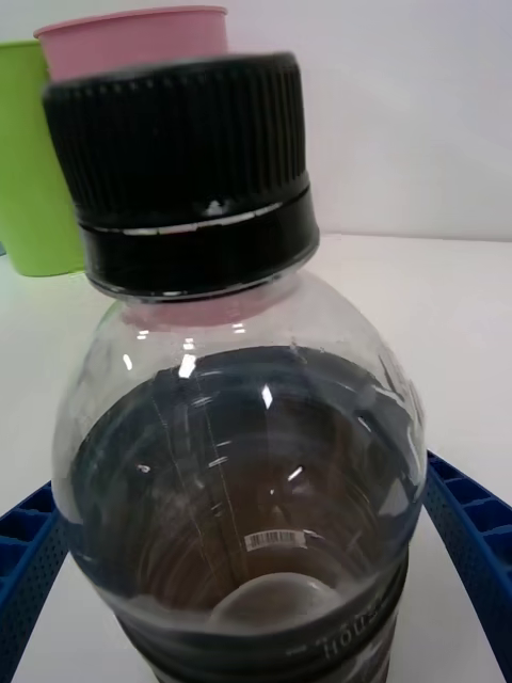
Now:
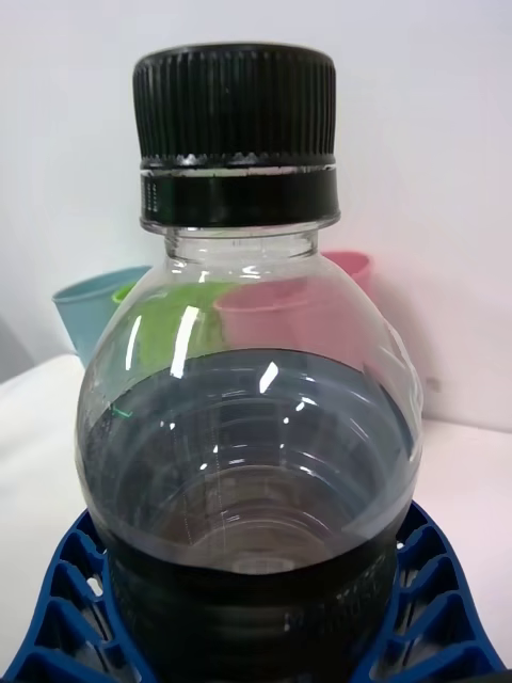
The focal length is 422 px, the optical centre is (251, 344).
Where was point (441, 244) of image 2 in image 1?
[299, 14]
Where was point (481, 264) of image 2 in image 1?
[338, 37]
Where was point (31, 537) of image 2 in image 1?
out of view
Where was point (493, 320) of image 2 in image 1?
[347, 108]
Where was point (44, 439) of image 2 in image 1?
out of view
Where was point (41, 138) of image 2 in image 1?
out of view
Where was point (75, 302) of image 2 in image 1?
out of view
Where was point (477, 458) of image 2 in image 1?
[329, 253]
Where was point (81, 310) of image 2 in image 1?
out of view
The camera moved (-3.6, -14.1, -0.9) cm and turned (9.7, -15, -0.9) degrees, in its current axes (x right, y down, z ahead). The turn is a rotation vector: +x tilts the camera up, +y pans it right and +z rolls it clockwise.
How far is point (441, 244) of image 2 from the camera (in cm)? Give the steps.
Match in image 1: (299, 14)
Lens distortion: too large to triangulate
Depth by eye ~ 42.1 cm
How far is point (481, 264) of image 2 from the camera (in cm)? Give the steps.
Match in image 1: (338, 37)
Lens distortion: too large to triangulate
Depth by eye ~ 40.6 cm
